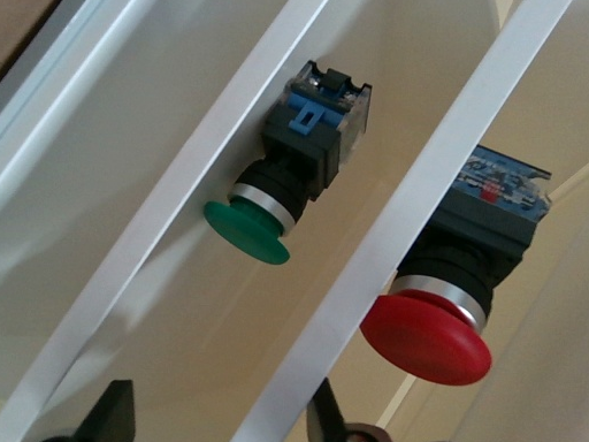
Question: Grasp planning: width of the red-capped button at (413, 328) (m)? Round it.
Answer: About 0.03 meters.

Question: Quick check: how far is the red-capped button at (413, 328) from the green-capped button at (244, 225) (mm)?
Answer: approx 69 millimeters

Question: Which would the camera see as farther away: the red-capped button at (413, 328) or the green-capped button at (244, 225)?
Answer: The green-capped button is more distant.

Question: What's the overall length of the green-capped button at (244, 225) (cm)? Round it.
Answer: around 3 centimeters

